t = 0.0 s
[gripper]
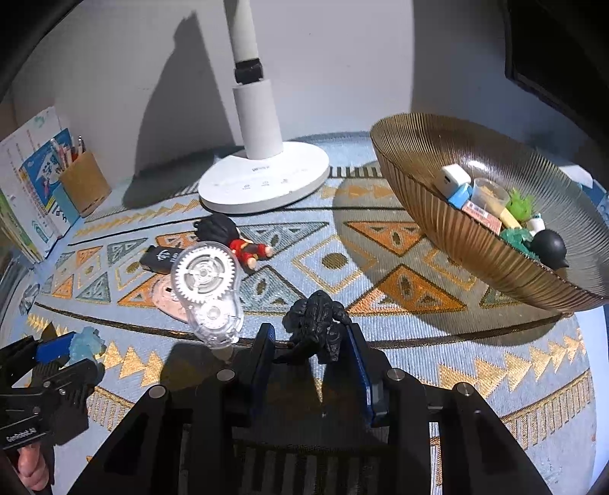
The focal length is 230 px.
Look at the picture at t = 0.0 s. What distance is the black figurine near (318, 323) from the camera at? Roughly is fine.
11 centimeters.
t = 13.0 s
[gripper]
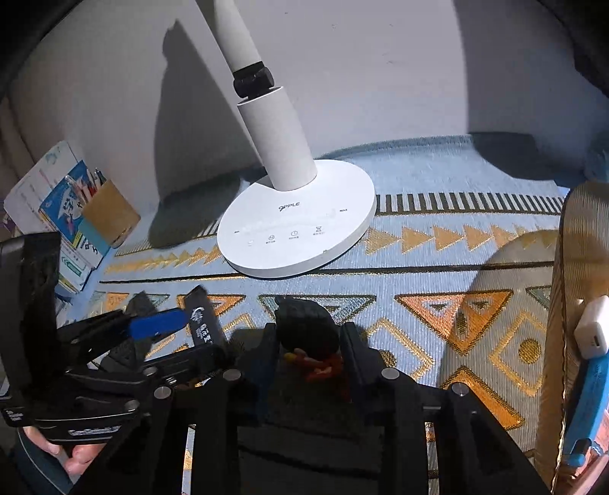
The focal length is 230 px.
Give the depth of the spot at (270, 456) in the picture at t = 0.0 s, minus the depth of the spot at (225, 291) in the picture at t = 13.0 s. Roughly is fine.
-10 centimeters.
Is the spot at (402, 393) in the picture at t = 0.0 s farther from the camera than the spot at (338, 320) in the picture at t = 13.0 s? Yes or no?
No.
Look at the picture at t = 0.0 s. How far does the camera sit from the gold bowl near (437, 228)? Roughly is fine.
11 centimeters.
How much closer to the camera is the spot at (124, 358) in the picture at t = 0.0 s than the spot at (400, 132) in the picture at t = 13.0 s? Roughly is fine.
9 centimeters.
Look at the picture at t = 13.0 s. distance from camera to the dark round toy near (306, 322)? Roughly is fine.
12 centimeters.
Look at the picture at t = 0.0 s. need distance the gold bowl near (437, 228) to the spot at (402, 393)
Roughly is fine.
9 centimeters.
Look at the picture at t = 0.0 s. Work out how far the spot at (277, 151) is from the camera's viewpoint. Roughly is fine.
26 centimeters.
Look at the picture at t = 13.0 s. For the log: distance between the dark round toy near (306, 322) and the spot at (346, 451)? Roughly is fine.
7 centimeters.
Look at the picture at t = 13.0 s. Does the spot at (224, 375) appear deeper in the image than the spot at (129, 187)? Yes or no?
No.
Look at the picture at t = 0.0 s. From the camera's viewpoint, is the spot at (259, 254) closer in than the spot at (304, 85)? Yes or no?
Yes.
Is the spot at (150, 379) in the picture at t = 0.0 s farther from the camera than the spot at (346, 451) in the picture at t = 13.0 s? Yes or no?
Yes.
